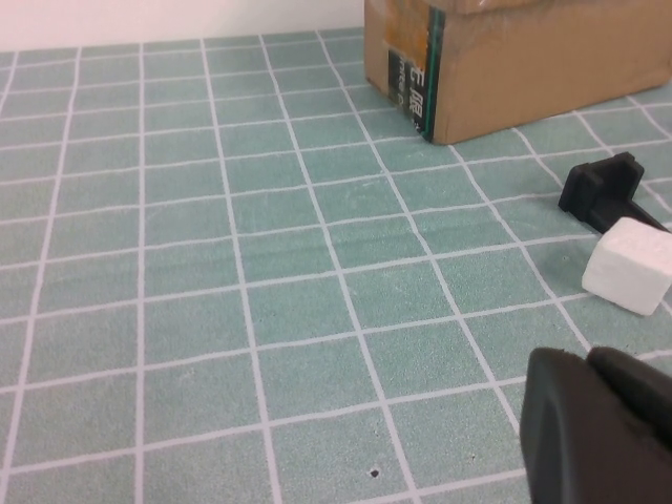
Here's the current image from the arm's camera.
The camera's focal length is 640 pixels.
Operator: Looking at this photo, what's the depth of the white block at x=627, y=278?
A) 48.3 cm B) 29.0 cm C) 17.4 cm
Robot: B)
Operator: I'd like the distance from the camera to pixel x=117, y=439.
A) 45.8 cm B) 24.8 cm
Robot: B)
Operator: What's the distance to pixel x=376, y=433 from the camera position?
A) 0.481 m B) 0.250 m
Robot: B)
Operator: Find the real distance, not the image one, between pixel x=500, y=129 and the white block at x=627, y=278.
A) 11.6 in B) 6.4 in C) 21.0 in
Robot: B)
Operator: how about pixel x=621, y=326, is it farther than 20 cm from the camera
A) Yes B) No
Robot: A)
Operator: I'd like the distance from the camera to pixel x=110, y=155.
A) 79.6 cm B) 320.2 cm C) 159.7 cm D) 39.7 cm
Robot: D)
